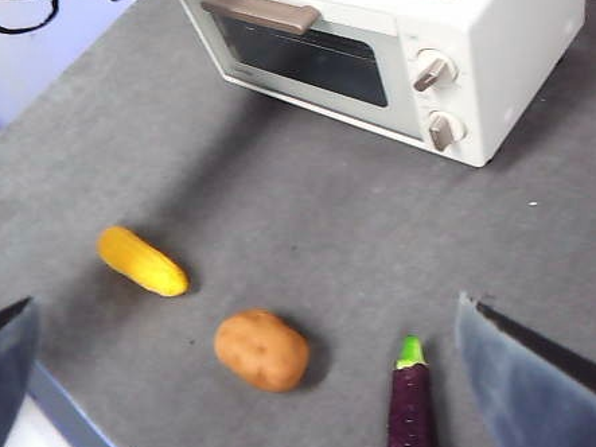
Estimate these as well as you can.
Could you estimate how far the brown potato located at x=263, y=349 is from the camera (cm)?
52.1
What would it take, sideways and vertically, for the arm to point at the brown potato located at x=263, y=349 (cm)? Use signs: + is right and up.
+0.6, -23.9
